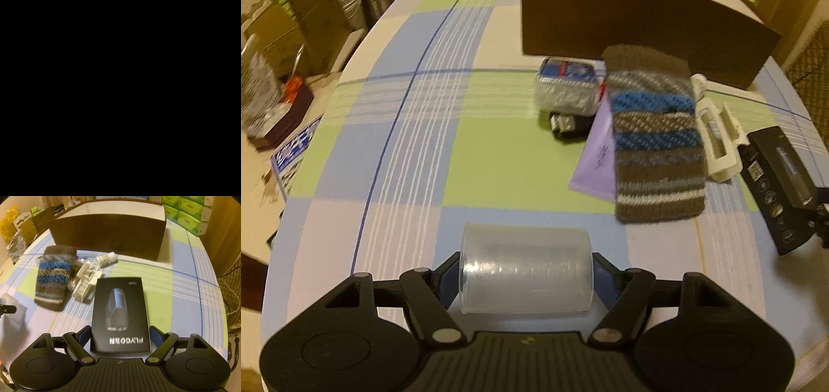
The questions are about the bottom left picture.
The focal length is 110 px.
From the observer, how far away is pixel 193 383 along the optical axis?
3.3 cm

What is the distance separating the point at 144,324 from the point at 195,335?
65 mm

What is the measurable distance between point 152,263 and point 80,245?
21.8 cm

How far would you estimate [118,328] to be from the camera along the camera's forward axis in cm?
13.0

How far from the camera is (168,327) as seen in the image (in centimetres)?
19.1

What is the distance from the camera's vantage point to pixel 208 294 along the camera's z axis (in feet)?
0.732

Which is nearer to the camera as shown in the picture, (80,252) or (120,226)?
(120,226)

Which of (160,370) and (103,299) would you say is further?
(103,299)

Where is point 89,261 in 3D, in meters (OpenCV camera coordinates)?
(-0.085, -0.105, 0.286)

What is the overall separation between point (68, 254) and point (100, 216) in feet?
0.373

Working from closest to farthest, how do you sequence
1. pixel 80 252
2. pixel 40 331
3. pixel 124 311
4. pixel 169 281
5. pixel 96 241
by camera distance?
pixel 124 311, pixel 40 331, pixel 169 281, pixel 96 241, pixel 80 252

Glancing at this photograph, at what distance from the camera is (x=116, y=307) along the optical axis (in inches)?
5.64

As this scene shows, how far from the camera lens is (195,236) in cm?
37.1

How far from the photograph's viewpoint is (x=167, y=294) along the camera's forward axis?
228 millimetres

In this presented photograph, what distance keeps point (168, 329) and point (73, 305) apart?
0.195m

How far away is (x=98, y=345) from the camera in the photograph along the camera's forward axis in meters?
0.120

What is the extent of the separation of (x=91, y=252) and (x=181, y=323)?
0.995ft

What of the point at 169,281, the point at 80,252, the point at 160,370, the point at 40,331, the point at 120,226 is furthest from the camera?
the point at 80,252

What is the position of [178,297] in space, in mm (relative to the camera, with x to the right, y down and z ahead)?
(128, -7, 223)

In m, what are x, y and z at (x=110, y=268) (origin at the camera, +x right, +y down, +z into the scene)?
(-0.025, -0.079, 0.271)

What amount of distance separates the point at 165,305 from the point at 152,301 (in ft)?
0.092

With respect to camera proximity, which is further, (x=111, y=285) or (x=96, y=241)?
(x=96, y=241)

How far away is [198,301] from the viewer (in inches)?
8.45
